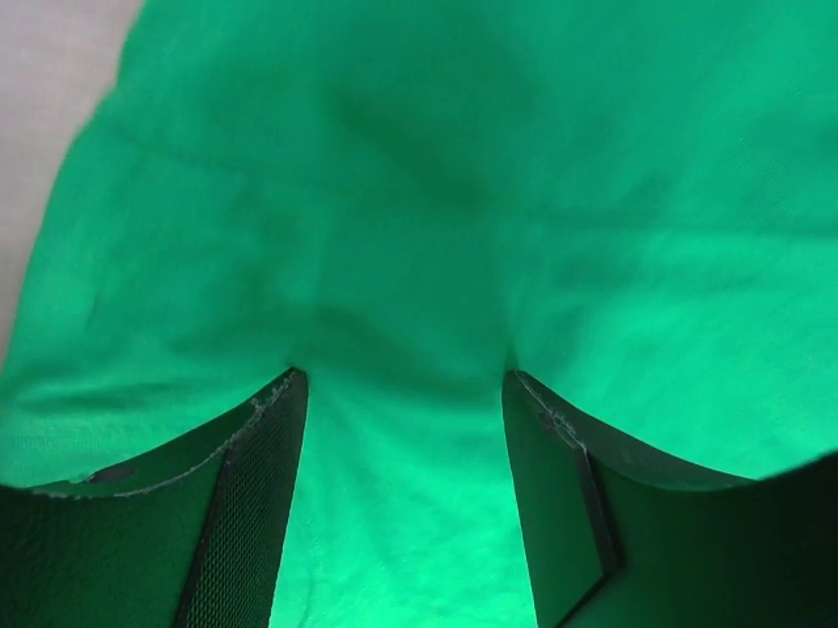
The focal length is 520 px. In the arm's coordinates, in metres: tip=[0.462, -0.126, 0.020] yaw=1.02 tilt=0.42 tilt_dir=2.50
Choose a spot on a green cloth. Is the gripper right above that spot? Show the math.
Green cloth: pixel (402, 202)
Where the gripper would land: (408, 376)
Gap right in the picture ≈ -0.001 m
Gap up in the picture ≈ 0.051 m
Picture right, in the arm's axes = (cos(yaw), sin(yaw)) = (cos(1.02), sin(1.02)) = (0.523, 0.852)
Picture up, in the arm's axes = (-sin(yaw), cos(yaw)) = (-0.852, 0.523)
Move = gap right × picture right + gap up × picture up = -0.001 × (0.523, 0.852) + 0.051 × (-0.852, 0.523) = (-0.044, 0.026) m
Goal = tip + move = (0.462, -0.126) + (-0.044, 0.026) = (0.418, -0.100) m
Length of the move = √((-0.044)² + 0.026²) = 0.051 m
Lined up (within 0.02 m)? 0.051 ≥ 0.02, so no
